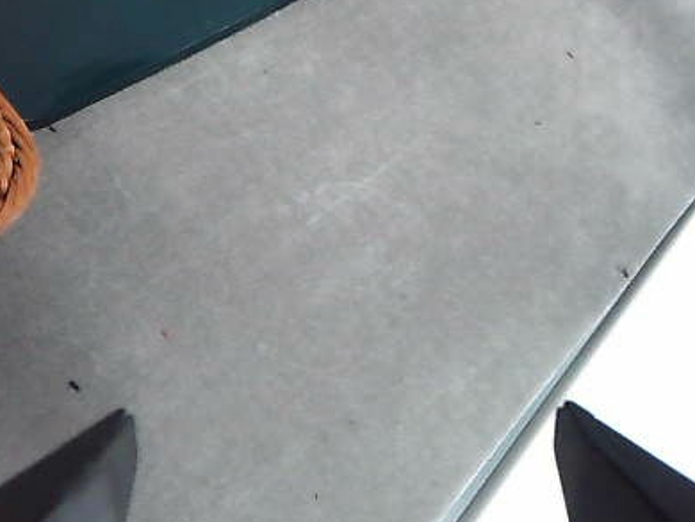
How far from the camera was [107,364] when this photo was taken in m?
0.344

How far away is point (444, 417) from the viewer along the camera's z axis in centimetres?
39.9

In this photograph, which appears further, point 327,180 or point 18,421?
point 327,180

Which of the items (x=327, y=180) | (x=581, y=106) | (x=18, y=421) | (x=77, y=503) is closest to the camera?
(x=77, y=503)

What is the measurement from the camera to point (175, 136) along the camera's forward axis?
400 mm

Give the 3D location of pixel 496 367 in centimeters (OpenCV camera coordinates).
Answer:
(7.7, 5.6, 42.3)

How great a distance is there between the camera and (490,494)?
15.43 inches

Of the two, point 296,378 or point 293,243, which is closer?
point 296,378

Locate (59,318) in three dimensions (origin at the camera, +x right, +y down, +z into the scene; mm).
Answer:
(-121, 24, 343)

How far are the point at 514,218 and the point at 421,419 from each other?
14.1 cm

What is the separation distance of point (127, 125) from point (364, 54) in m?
0.153

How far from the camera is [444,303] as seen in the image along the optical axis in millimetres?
426

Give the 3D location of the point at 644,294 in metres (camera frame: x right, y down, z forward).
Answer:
(0.177, 0.020, 0.485)

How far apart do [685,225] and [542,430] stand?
0.196 metres

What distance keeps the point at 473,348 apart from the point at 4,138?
24.5cm

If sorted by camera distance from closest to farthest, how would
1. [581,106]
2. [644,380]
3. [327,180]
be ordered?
[327,180] < [644,380] < [581,106]

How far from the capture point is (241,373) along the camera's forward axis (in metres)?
0.366

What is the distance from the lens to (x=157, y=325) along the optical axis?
359 mm

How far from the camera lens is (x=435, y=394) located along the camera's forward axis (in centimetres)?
40.1

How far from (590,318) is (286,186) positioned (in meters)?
0.190

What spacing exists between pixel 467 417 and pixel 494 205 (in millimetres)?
129

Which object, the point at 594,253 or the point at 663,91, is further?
the point at 663,91

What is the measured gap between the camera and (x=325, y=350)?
387 mm
